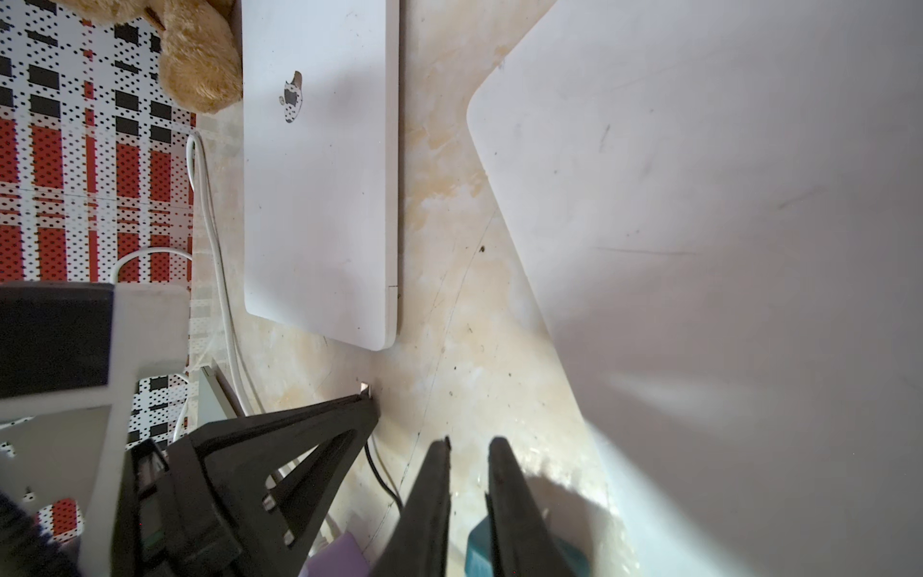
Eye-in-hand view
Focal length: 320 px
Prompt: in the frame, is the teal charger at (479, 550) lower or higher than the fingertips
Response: Lower

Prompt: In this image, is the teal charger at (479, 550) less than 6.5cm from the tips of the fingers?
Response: Yes

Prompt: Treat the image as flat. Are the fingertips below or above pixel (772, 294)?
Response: Below

